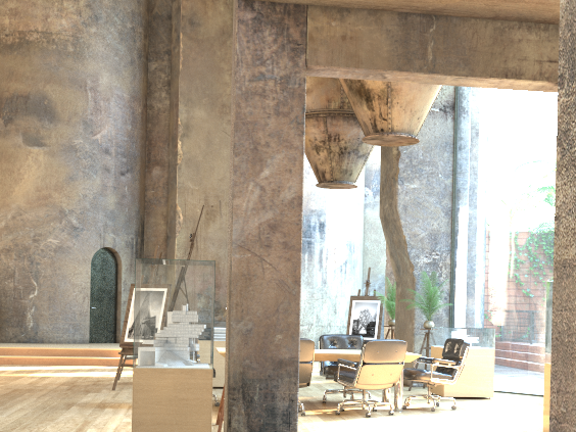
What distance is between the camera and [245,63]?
797 centimetres

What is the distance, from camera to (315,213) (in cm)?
2172

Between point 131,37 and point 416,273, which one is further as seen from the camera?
point 131,37

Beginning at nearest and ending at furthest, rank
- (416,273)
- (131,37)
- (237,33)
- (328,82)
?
(237,33), (416,273), (328,82), (131,37)

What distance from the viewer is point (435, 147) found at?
48.5 ft

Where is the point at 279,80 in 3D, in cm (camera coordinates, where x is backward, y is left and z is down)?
(-799, 7, -117)

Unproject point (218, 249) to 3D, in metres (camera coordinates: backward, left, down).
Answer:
(-14.73, 1.13, 0.56)

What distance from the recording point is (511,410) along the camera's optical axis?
11.0 meters

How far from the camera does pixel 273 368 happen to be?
25.3ft

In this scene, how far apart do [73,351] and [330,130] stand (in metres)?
6.96

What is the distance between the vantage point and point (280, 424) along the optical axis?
7.68 meters

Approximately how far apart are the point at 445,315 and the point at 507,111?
5.85m

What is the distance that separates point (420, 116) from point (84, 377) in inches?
279

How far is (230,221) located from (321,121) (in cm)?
915

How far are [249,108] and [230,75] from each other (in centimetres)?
727

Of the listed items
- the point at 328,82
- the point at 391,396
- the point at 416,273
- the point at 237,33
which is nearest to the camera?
the point at 237,33

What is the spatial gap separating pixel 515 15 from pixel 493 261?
23846 mm

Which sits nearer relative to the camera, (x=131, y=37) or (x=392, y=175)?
(x=392, y=175)

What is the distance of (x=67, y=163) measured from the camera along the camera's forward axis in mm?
21177

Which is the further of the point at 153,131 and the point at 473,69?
the point at 153,131

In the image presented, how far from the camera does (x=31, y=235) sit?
817 inches

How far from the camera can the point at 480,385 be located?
12.4 m

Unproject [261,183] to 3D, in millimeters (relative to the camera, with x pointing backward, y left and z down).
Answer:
(-7883, 222, -275)
